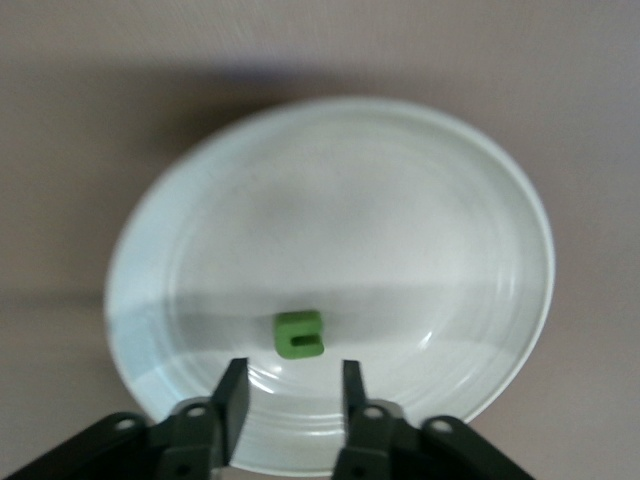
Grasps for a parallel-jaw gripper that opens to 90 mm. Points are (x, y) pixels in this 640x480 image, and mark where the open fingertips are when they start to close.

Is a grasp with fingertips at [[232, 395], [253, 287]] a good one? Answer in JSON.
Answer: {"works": false, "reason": "misses"}

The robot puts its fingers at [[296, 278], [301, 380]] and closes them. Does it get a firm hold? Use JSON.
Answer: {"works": true}

